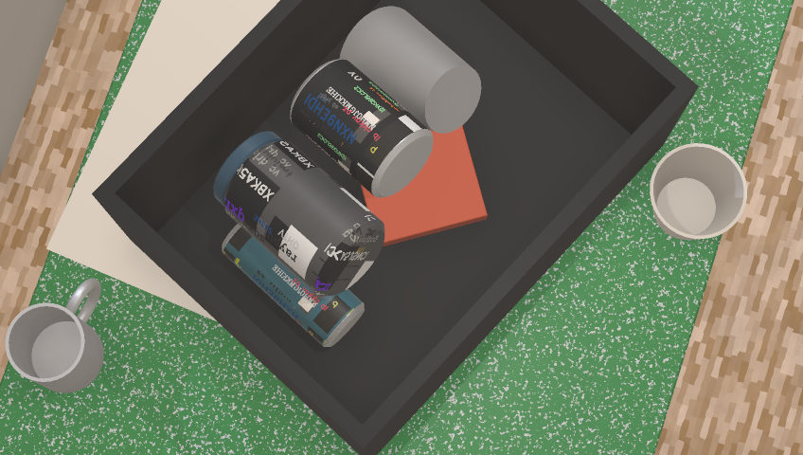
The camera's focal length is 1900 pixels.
### So is the cup at pixel (697,191) further from the camera than 1 m, would you say? Format: JSON
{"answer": true}

### Quick one: depth of the mug at pixel (58,342)? Report lengths in m. Format: JSON
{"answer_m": 1.73}

### Need depth of the jar at pixel (299,213) from the camera. Report lengths in m. Format: JSON
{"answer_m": 1.61}

### Need to know the nearer one: the can at pixel (361,127) or point (19,298). Format: JSON
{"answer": "can at pixel (361,127)"}

### whether point (96,32) is farther from the viewer than point (266,219)
Format: JSON
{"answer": true}

